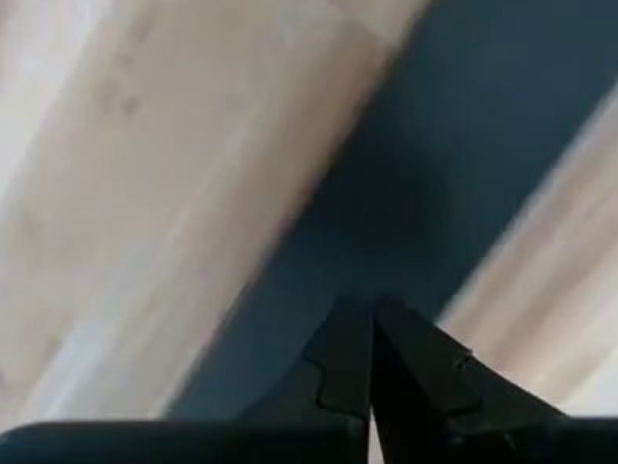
> What depth does the camera see the strip at pixel (x=484, y=147) at?
0.169 m
> How much distance separates the camera from point (x=8, y=412)?
0.197 m
> Depth estimate for point (x=92, y=21), please.
0.163 m
> Depth to point (x=81, y=147), please.
0.172 m
> Report the depth value at point (x=440, y=89).
0.165 m
> Is the camera more than 0.3 m away from point (x=32, y=106)?
no
> Need depth of point (x=352, y=270) from the camera.
0.179 m
> Estimate the true distance between point (x=440, y=89) and point (x=8, y=412).
0.197 m
